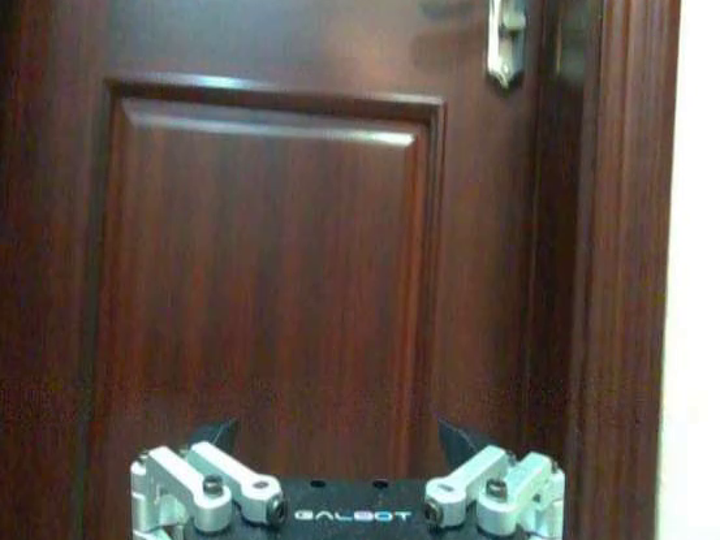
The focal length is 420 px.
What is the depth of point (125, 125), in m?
0.559
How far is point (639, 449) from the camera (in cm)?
40.0
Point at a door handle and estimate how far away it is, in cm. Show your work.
Position in the image: (499, 59)
Opposite edges: (489, 30), (525, 32)
Apparent size = sqrt((525 - 489)**2 + (32 - 30)**2) = 36 px
True size ~ 4.3 cm
Distance = focal length * true size / apparent size = 420 * 4.3 / 36 = 50.2 cm
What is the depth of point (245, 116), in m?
0.552
